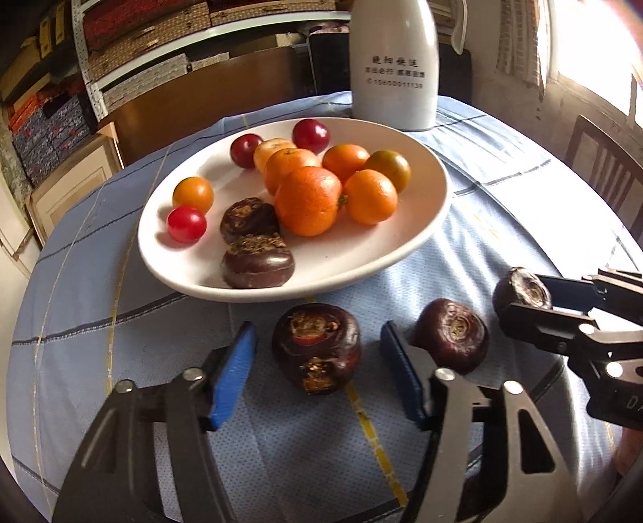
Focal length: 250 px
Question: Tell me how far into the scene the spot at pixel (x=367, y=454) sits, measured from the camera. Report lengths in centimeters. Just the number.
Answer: 9

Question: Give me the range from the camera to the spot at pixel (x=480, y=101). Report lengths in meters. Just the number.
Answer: 0.97

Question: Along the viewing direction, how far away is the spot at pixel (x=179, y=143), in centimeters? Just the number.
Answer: 38

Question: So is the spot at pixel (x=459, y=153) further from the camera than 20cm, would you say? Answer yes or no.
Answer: yes

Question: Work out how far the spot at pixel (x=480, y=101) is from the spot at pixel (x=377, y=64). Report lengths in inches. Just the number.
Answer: 52

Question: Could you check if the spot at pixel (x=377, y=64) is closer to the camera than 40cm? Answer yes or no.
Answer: yes

